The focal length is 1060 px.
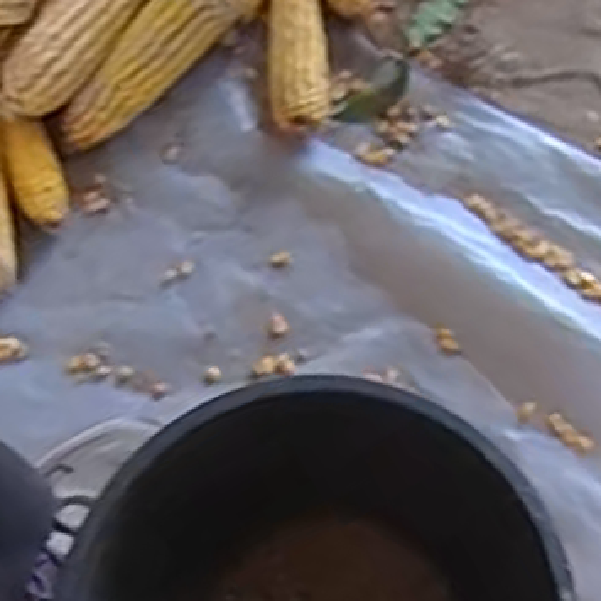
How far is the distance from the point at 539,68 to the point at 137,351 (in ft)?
1.152

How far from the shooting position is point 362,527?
2.140 feet

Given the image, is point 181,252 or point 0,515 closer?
point 0,515

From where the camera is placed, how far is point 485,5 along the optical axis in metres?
0.782

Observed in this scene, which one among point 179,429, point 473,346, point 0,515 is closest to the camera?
point 179,429

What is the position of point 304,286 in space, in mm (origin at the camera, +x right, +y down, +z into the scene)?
(3, -10, 724)

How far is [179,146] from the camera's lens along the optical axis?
769mm

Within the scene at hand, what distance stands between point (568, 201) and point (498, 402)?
0.154 metres

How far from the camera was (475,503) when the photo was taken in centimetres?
64.3

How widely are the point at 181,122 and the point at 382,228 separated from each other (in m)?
0.169

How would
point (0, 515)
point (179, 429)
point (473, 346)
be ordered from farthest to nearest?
point (473, 346) > point (0, 515) > point (179, 429)

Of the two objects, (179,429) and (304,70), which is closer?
(179,429)

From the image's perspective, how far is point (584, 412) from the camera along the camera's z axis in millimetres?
678

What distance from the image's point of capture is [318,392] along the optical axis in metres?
0.479

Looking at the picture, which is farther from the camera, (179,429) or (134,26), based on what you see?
(134,26)

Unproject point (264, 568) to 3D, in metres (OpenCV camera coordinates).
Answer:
(-0.022, 0.164, 0.657)

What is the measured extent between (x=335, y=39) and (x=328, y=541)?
35.7cm

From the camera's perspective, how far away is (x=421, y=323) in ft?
2.341

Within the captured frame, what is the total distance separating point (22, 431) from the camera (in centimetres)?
69.5

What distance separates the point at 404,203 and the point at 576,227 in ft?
0.403

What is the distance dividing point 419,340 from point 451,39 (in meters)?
0.230

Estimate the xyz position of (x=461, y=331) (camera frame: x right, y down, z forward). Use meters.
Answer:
(0.109, 0.021, 0.708)

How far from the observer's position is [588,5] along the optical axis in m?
0.772
